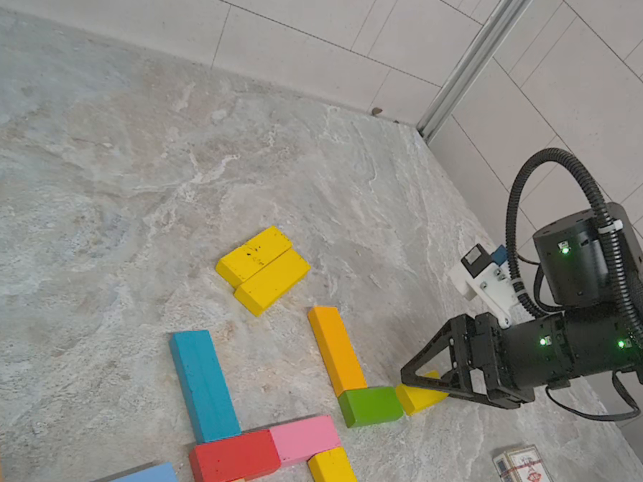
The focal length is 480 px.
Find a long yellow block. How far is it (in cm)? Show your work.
Position in the image: (331, 335)
Edge pixels: (321, 306), (350, 388)
Apparent size = sqrt((350 - 321)**2 + (388 - 306)**2) = 87 px
True size ~ 8.4 cm
Depth = focal length * true size / apparent size = 480 * 8.4 / 87 = 46.3 cm
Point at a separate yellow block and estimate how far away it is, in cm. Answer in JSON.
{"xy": [269, 284], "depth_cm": 46.1}
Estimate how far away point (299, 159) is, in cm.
63.8
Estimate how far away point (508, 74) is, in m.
0.878
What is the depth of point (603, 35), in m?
0.760
